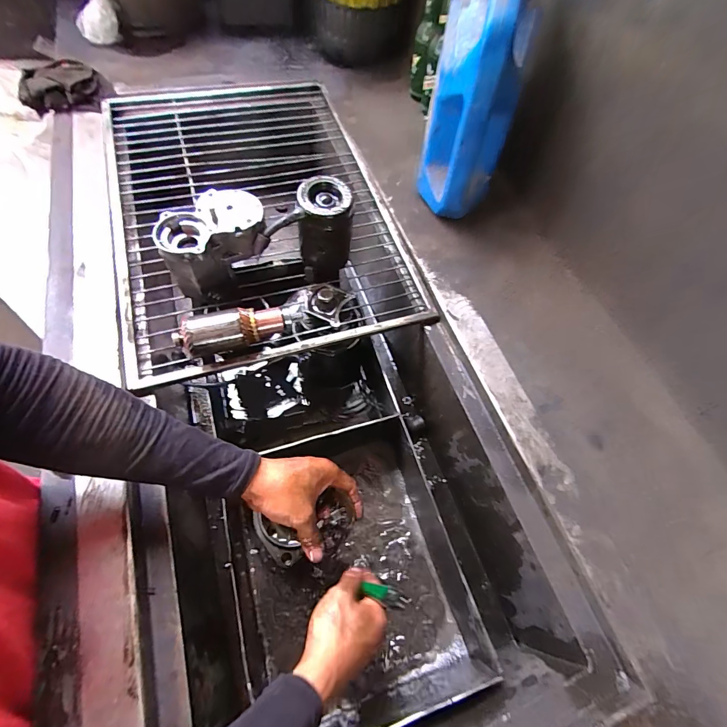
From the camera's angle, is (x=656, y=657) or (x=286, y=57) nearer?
(x=656, y=657)

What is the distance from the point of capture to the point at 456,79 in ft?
1.583

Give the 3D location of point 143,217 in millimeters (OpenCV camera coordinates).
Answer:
(-353, -234, 605)

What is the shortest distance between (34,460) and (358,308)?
1.326 feet

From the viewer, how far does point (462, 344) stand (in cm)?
53.2

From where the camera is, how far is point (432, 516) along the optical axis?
1.959 feet

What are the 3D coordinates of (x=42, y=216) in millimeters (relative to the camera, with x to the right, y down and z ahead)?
(-759, -347, 893)

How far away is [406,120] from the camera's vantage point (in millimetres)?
766

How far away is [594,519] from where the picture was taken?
43.2 centimetres

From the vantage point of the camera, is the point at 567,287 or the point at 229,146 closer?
the point at 567,287

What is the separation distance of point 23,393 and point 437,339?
0.473 m

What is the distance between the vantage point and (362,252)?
0.625 metres

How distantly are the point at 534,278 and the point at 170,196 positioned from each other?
0.609m

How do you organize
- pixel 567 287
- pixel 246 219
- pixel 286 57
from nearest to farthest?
pixel 246 219 < pixel 567 287 < pixel 286 57

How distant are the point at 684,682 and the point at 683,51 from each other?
0.650 m

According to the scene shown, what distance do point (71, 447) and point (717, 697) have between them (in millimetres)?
635

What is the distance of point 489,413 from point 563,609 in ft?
0.750

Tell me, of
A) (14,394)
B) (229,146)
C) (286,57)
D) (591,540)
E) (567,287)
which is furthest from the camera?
(286,57)

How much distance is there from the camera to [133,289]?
1.807ft

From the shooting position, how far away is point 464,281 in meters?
0.585

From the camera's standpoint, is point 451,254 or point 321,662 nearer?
point 321,662

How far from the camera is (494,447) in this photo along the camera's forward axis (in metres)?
0.494

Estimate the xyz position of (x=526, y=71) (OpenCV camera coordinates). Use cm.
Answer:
(21.1, -37.9, 49.0)
